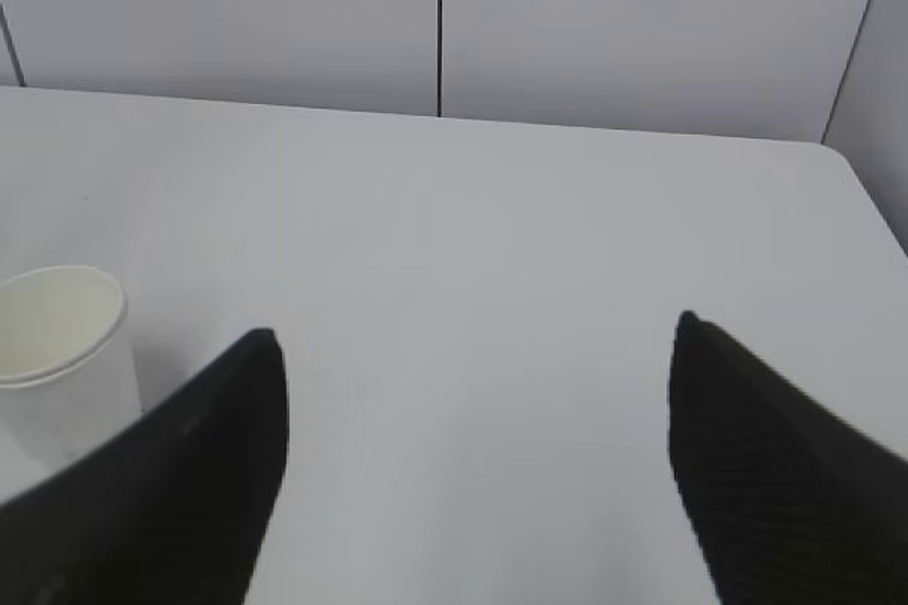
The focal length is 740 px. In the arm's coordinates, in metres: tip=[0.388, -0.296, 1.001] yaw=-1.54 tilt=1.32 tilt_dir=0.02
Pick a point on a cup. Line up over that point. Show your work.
Cup: pixel (68, 379)
Going straight down, the gripper lands: below the image
Error right in the image: about -0.171 m
Error up in the image: about 0.140 m
Image right, in the arm's axes = (cos(yaw), sin(yaw)) = (cos(-1.54), sin(-1.54)) = (0.031, -1.000)
Image up, in the arm's axes = (-sin(yaw), cos(yaw)) = (1.000, 0.031)
Move = error right * image right + error up * image up = -0.171 * (0.031, -1.000) + 0.140 * (1.000, 0.031) = (0.135, 0.175) m
Target = tip + move = (0.388, -0.296) + (0.135, 0.175) = (0.523, -0.121) m
Distance to move = sqrt(0.135^2 + 0.175^2) = 0.221 m
Lined up to begin with (within 0.02 m)? 0.221 >= 0.02, so no
